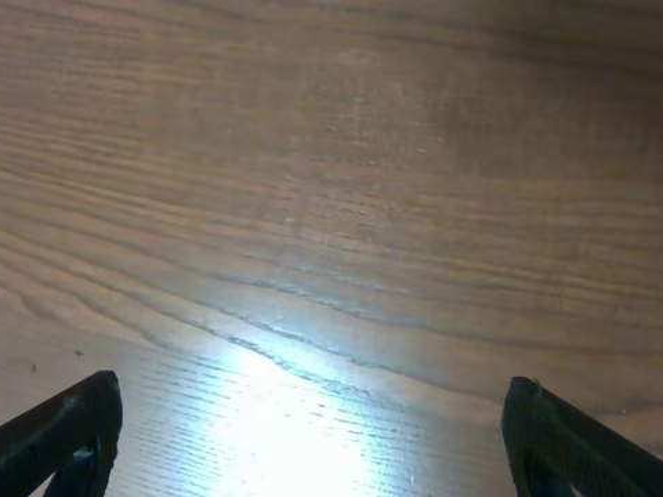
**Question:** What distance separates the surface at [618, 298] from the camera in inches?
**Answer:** The depth of the surface at [618, 298] is 9.0 inches.

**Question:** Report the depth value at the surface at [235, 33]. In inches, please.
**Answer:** Seen from the camera, the surface at [235, 33] lies at a depth of 9.9 inches.

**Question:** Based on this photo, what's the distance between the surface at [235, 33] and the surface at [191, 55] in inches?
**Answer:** Taking depth into account, the surface at [235, 33] and the surface at [191, 55] are 1.2 inches apart.

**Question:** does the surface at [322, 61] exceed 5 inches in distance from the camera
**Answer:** Yes

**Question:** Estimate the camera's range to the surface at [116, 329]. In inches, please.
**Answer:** Looking through the camera, the surface at [116, 329] is about 11.0 inches away.

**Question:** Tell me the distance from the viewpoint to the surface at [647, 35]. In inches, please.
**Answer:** Measured from the camera, the surface at [647, 35] is 8.5 inches away.

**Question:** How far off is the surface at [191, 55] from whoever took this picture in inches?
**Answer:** The z-distance from the camera to the surface at [191, 55] is 10.1 inches.

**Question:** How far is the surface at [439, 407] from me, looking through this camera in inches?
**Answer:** The photo places the surface at [439, 407] at a depth of 9.7 inches.

